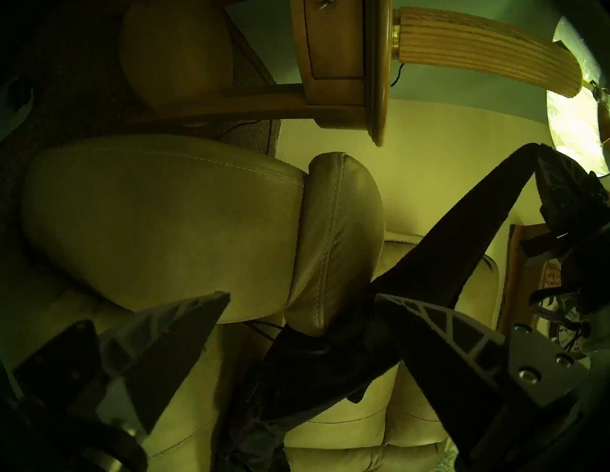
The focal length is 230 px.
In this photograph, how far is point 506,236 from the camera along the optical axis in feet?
3.32

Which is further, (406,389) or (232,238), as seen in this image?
(406,389)

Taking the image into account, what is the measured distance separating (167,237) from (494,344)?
0.595ft

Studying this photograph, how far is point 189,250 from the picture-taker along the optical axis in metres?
0.16

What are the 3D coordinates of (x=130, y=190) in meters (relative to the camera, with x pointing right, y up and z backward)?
(-0.124, 0.032, -0.153)

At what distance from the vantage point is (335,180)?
7.91 inches

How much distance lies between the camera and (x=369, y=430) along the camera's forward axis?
642 mm

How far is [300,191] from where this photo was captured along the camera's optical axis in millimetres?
204

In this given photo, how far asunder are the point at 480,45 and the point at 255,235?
530 millimetres

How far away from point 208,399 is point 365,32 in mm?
492

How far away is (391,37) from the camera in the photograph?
249mm

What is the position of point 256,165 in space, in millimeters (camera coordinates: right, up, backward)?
(-35, 52, -171)

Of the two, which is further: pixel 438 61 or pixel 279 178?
pixel 438 61

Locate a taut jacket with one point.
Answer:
(461, 238)

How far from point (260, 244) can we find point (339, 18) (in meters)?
0.30

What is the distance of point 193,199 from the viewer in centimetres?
15.4

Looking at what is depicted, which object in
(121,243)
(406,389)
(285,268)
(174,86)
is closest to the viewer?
(121,243)

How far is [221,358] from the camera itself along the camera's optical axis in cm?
26.7
